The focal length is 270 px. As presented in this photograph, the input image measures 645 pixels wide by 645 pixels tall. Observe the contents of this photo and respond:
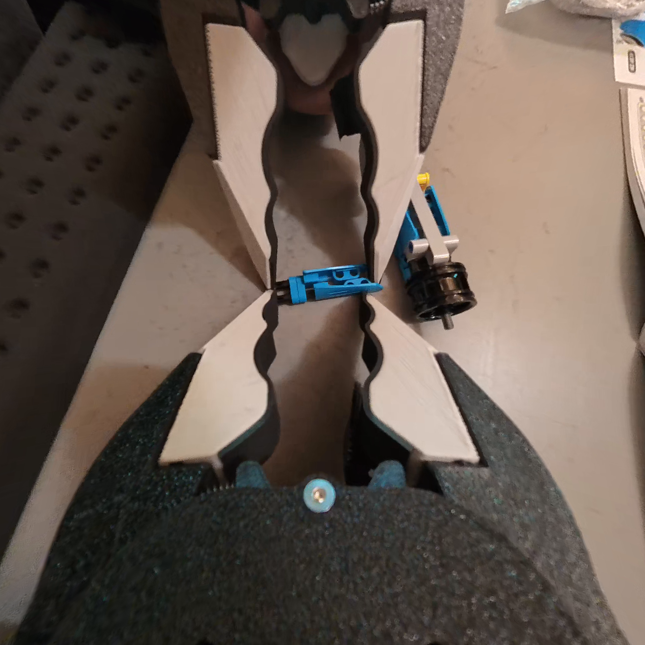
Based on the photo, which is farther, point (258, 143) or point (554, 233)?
point (554, 233)

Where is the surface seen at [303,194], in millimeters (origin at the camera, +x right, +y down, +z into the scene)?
(-12, -81, 171)

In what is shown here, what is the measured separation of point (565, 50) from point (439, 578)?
0.331 metres

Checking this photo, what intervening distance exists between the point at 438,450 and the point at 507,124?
22.9 centimetres

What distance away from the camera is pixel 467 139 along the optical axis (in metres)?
0.182

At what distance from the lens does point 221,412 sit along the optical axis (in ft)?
0.236

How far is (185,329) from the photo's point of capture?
0.491ft

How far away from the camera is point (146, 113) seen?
16.1 cm

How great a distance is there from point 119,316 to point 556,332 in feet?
0.807

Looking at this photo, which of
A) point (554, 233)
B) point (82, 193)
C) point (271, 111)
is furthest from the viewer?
point (554, 233)

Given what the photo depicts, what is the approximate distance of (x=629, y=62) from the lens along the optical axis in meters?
0.198

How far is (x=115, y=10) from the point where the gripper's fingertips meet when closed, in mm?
228

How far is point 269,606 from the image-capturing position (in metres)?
0.039

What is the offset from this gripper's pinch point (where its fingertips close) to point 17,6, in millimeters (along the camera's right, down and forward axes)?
(-194, -187, 21)

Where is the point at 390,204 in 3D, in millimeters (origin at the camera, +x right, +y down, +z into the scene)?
(31, -54, 123)

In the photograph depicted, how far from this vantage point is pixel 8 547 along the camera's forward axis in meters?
0.124

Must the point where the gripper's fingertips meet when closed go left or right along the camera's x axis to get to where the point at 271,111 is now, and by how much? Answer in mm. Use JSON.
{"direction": "left", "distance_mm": 19}

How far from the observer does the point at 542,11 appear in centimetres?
20.9

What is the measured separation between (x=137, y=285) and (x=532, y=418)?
0.749 ft

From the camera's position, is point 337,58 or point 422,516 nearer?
point 422,516

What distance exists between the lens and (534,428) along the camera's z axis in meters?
0.141

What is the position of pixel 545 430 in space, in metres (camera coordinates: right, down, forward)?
(0.116, 0.057, 0.141)

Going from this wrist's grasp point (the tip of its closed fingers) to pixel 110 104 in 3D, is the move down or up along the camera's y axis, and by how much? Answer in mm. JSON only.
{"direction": "up", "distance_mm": 113}

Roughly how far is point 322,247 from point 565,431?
164 mm

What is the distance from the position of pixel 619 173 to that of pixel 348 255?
0.189 m

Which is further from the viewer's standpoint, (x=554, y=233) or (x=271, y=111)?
(x=554, y=233)

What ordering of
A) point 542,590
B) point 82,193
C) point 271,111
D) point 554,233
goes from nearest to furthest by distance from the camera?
point 542,590
point 271,111
point 82,193
point 554,233
